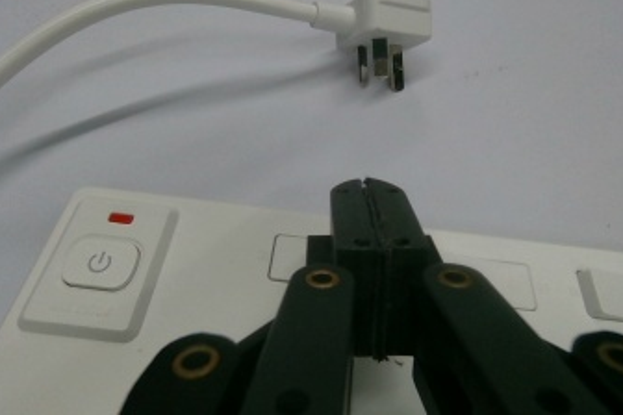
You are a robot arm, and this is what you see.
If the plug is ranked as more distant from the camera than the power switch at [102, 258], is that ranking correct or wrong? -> correct
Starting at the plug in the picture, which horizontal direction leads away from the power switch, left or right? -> right
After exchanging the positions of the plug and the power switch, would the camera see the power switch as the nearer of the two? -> no
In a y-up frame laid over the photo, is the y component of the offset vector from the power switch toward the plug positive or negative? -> positive
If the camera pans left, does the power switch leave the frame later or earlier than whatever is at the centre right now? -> later
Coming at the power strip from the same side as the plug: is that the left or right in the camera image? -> right
